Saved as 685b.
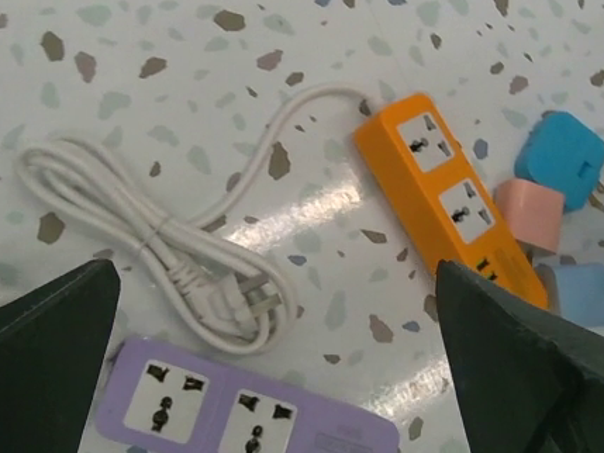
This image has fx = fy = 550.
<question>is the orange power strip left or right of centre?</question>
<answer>Right</answer>
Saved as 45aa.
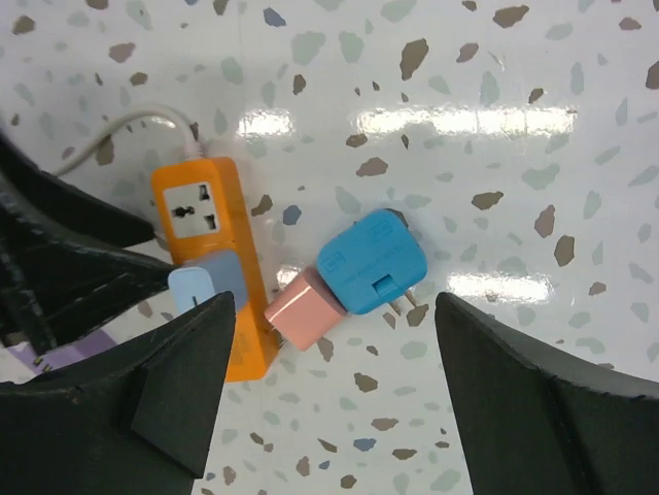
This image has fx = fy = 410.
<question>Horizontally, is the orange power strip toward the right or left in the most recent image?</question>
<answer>Left</answer>
